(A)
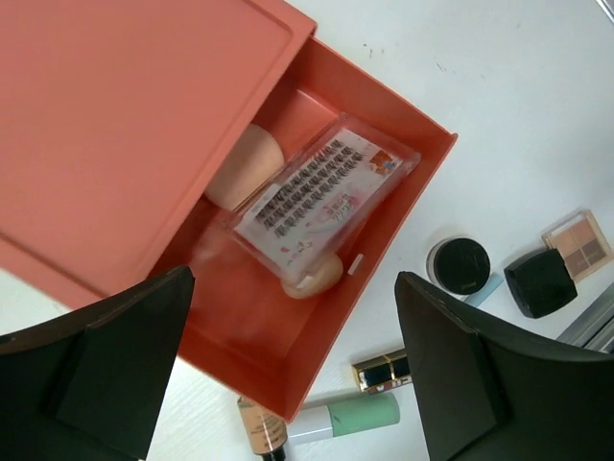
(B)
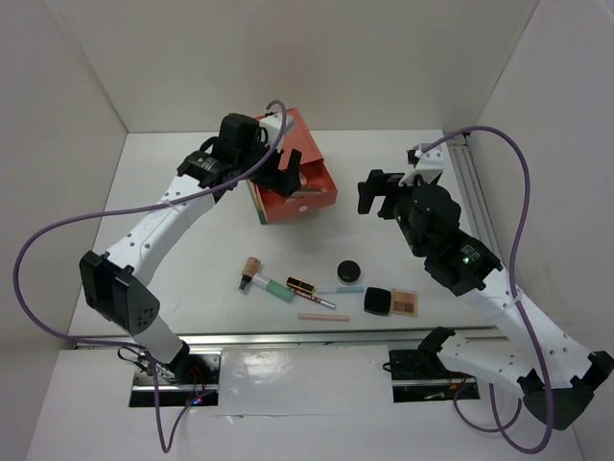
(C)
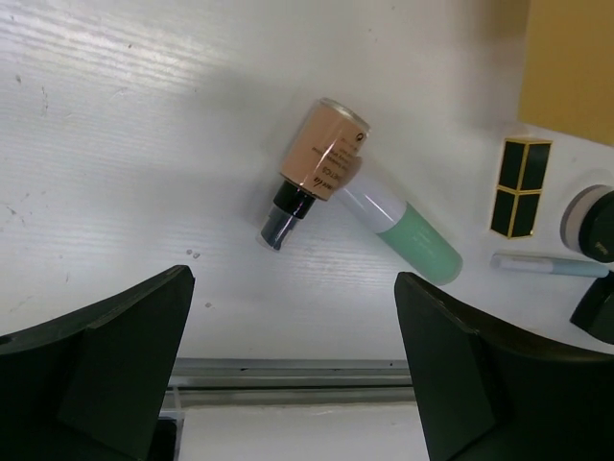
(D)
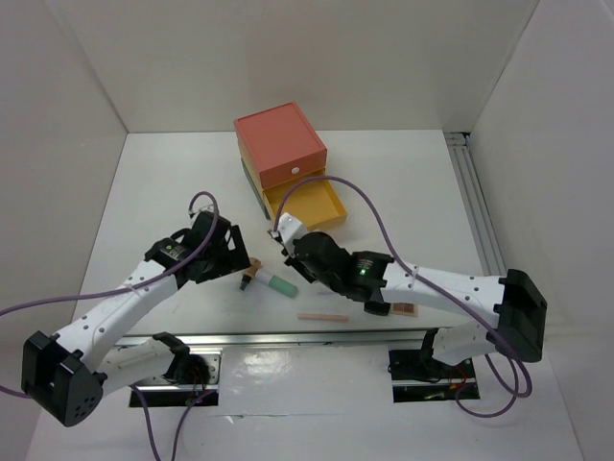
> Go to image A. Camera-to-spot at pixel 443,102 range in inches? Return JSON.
{"answer_in": 17.3}
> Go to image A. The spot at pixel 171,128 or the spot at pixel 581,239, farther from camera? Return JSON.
{"answer": "spot at pixel 581,239"}
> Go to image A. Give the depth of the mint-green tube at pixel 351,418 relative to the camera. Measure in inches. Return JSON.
{"answer_in": 14.7}
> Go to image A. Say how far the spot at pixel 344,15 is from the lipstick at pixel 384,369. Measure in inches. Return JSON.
{"answer_in": 15.6}
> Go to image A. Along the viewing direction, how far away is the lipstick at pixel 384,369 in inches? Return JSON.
{"answer_in": 15.3}
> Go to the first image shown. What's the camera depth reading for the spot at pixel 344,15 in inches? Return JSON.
{"answer_in": 16.9}
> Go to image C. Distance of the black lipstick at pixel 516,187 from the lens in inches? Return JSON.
{"answer_in": 10.8}
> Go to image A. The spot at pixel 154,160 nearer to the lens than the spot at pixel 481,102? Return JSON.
{"answer": true}
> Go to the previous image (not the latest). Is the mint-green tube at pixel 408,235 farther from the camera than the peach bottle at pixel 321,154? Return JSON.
{"answer": true}
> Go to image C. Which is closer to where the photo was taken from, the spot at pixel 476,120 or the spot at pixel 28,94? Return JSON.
{"answer": "spot at pixel 28,94"}
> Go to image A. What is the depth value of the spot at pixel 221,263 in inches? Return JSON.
{"answer_in": 9.7}
